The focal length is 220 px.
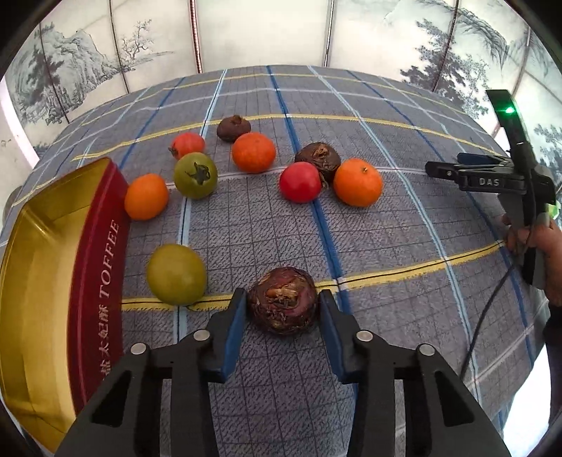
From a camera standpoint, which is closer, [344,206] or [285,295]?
[285,295]

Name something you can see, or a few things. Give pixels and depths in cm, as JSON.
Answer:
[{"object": "red fruit", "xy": [300, 182], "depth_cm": 15.0}, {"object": "wrinkled dark purple fruit", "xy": [283, 309], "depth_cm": 10.2}, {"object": "green tomato", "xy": [195, 175], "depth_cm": 14.5}, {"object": "yellow-green fruit", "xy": [176, 274], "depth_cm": 10.3}]

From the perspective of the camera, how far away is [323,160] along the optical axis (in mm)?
167

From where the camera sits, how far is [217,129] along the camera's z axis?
0.202 m

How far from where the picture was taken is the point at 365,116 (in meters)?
0.264

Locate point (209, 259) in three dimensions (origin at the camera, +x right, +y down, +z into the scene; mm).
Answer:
(-49, 15, 140)

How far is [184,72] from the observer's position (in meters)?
0.620

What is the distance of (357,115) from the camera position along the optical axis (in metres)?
0.264

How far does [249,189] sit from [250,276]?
76 millimetres

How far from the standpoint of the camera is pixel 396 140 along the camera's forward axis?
0.235 metres

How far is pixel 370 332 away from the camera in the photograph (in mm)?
76

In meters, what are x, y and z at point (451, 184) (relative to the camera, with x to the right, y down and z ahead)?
(0.208, -0.065, 0.198)

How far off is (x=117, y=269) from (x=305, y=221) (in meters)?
0.147

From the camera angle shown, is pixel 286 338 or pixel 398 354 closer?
pixel 398 354

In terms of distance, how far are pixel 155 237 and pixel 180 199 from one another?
0.041 meters

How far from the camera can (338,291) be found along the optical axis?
0.430 ft

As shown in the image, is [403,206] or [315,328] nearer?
[315,328]

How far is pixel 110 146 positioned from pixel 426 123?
20.85 inches
